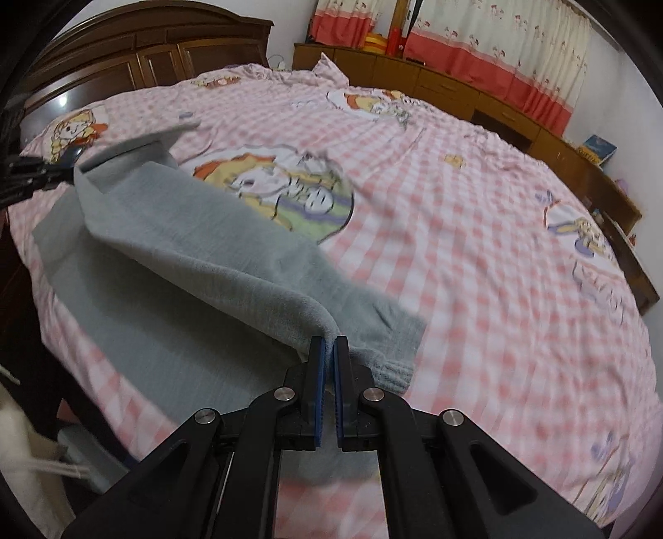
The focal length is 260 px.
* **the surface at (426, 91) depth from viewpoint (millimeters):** 1599
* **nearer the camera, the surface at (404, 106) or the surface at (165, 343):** surface at (165, 343)
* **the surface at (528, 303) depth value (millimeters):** 268
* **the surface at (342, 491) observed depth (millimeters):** 137
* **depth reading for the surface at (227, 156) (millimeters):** 406
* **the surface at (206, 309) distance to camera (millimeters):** 197
